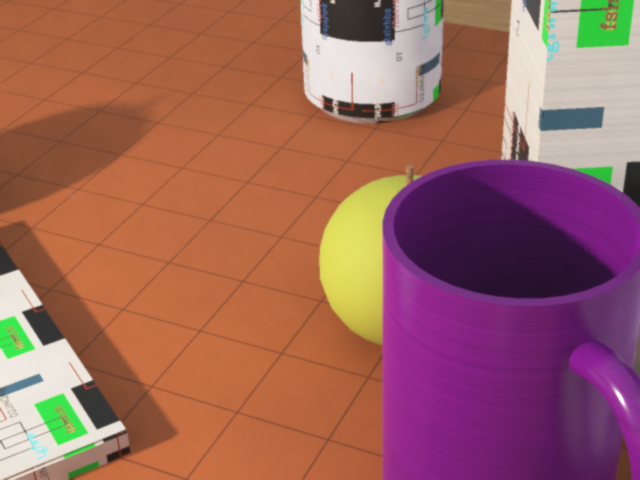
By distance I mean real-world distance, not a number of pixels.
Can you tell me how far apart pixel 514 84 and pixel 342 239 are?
104 mm

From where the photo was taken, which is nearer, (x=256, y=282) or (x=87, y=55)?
(x=256, y=282)

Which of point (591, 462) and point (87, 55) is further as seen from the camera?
point (87, 55)

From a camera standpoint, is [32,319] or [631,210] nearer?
[631,210]

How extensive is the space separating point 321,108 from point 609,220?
26.5 cm

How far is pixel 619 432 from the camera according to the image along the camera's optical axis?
0.327 meters

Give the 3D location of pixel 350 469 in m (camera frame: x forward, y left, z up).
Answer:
(0.374, -0.010, -0.074)

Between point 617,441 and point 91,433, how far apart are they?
6.55 inches

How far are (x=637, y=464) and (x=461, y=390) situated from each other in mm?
49

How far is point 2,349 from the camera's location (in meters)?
0.414

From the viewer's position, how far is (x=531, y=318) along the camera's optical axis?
0.927 feet

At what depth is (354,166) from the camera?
53.5 centimetres

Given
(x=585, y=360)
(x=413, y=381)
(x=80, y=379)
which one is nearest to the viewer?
(x=585, y=360)

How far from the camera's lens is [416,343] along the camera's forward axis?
304mm

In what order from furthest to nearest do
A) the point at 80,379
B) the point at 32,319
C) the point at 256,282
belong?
the point at 256,282 > the point at 32,319 > the point at 80,379

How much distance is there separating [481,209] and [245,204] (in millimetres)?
184

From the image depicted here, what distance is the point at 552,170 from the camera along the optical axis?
13.16 inches

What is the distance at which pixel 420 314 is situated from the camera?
297 mm

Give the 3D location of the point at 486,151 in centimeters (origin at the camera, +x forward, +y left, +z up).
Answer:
(54.3, -7.8, 4.2)

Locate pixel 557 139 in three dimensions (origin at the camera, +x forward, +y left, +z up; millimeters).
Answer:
(411, -84, 36)

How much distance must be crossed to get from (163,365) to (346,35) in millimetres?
198

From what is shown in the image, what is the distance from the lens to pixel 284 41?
2.146 ft

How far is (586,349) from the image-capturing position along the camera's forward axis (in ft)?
0.943
